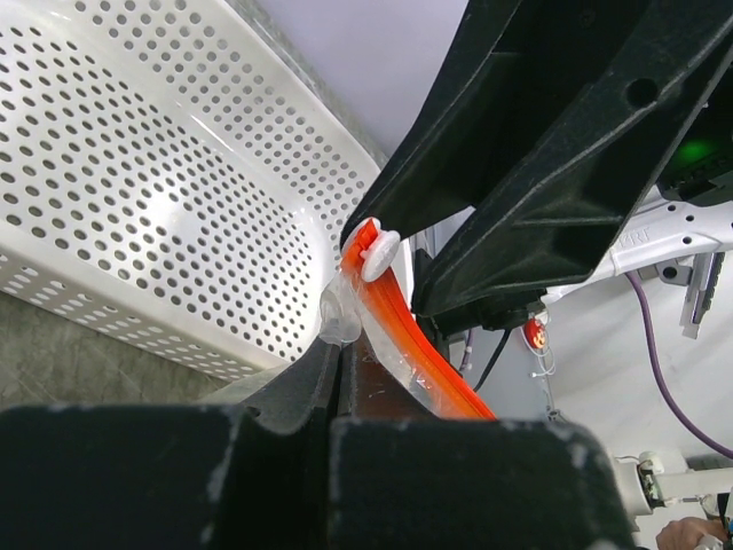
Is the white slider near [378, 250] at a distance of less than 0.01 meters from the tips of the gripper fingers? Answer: Nope.
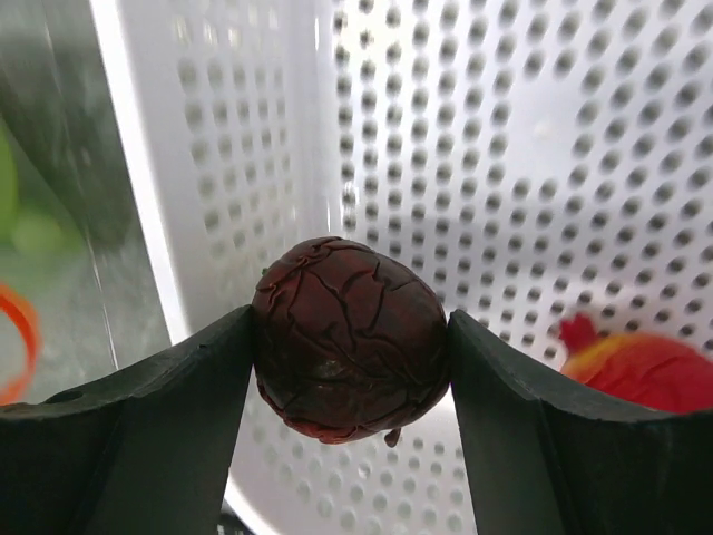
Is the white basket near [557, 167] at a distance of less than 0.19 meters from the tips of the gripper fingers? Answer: Yep.
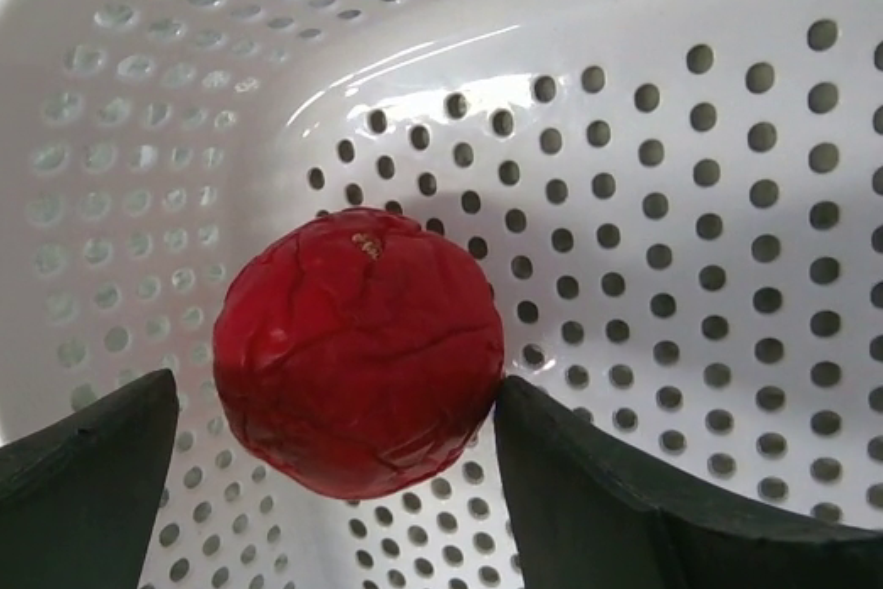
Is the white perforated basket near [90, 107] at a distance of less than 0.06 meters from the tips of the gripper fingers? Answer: Nope.
